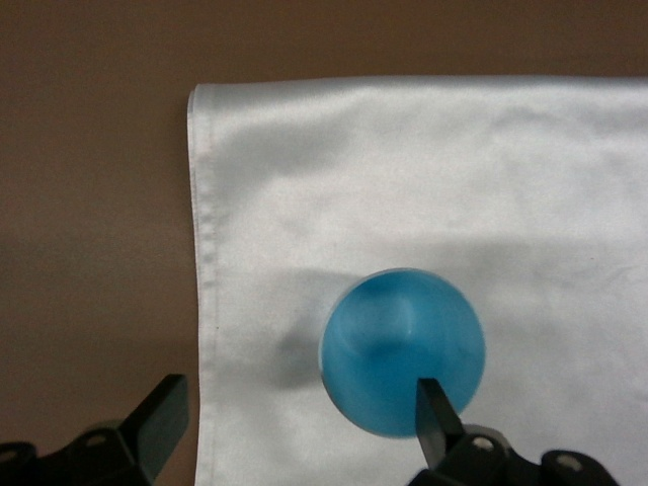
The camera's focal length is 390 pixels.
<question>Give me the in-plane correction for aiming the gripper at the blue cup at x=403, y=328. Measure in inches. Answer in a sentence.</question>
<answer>The in-plane displacement between the gripper axis and the blue cup at x=403, y=328 amounts to 2.4 in to the right and 0.0 in up.</answer>
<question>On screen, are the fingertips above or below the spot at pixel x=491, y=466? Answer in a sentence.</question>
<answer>The fingertips appear above the spot at pixel x=491, y=466 in the picture.</answer>
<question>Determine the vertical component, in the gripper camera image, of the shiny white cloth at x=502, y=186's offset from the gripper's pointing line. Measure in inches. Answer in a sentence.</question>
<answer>In the wrist camera image, the vertical offset of the shiny white cloth at x=502, y=186 from the gripper's pointing line is 3.7 in up.</answer>
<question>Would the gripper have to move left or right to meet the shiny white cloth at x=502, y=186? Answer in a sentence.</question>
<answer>To bring the tool in line with the shiny white cloth at x=502, y=186, nudge it right.</answer>
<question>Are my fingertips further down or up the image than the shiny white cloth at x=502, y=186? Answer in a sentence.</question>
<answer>In the image, the fingertips appear further down.</answer>
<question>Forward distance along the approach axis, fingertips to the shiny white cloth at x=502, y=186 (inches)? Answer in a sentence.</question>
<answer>The gripper's remaining advance to be level with the shiny white cloth at x=502, y=186 is 4.2 in.</answer>
